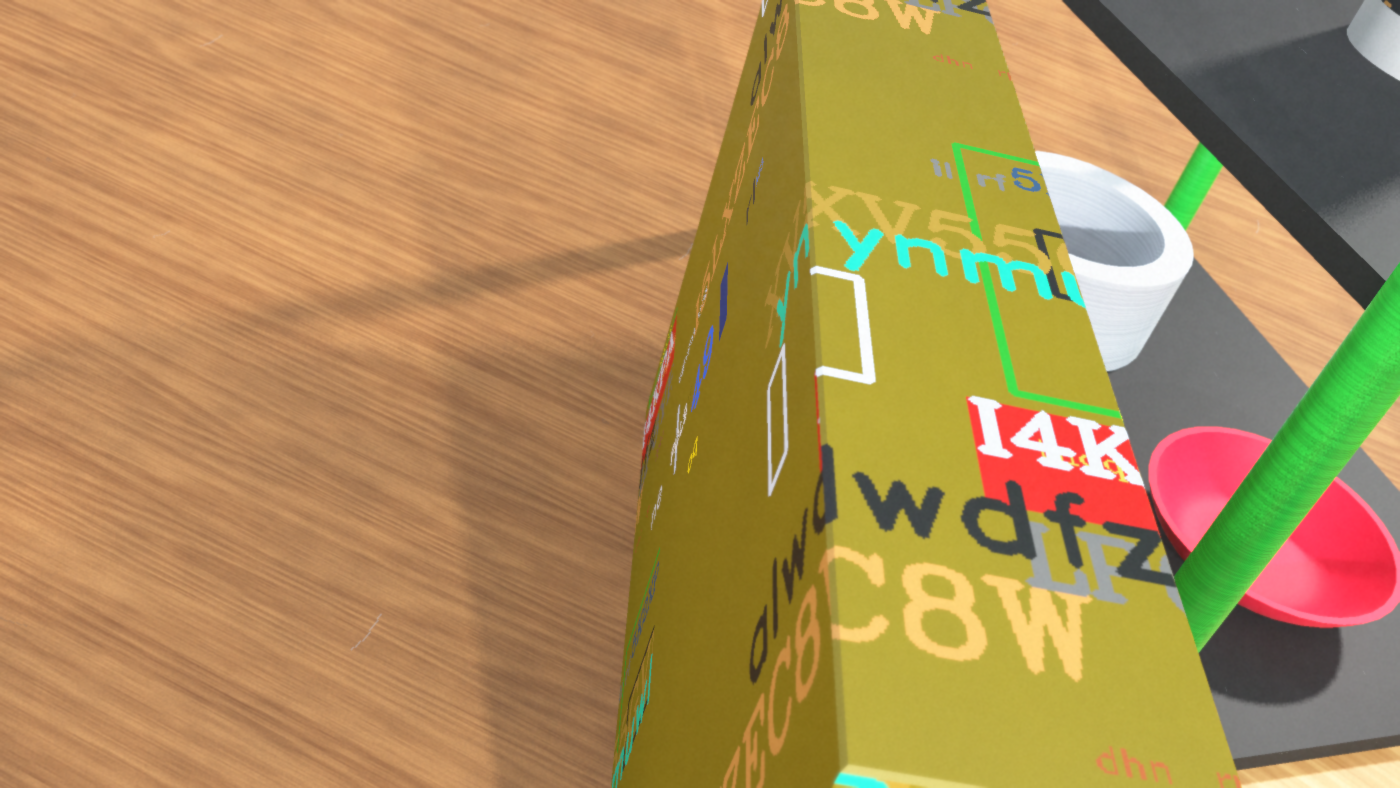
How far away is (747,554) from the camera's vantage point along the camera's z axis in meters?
0.24

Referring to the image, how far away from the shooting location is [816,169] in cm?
26.1

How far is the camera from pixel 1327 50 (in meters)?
0.39

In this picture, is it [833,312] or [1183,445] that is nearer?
[833,312]

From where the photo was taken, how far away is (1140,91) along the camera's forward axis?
84.1 cm

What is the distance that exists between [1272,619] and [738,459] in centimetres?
29.7

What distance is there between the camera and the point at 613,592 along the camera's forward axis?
42.6 centimetres

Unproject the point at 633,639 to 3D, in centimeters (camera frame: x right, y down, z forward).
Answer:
(-2.0, 7.3, 38.9)

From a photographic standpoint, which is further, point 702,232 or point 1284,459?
point 702,232

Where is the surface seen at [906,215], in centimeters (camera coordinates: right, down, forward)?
(4.1, -3.5, 25.6)

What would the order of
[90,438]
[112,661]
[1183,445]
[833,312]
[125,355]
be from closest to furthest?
[833,312], [112,661], [90,438], [125,355], [1183,445]

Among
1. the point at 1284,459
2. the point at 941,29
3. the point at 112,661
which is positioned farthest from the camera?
the point at 112,661

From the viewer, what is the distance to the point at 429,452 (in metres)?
0.45

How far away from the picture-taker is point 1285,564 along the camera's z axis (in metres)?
0.50

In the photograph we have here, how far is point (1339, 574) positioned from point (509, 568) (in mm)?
312

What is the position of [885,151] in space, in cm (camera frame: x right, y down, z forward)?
(3.9, -5.1, 27.4)

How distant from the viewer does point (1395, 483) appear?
579mm

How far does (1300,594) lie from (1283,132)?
0.22m

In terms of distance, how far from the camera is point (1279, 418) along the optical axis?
1.895 feet

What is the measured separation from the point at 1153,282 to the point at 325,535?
1.134 ft

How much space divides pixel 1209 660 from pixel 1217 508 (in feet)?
0.26

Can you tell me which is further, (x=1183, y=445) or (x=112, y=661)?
(x=1183, y=445)

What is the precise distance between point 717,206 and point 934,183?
0.451 ft
